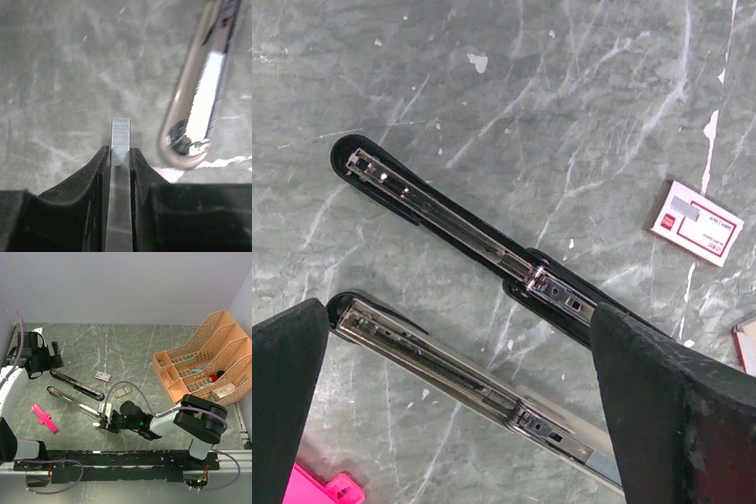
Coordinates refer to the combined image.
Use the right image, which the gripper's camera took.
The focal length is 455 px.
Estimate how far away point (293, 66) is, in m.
0.267
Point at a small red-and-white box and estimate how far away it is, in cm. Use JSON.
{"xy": [694, 220], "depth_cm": 32.5}
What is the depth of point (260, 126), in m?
0.268
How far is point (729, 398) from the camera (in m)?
0.073
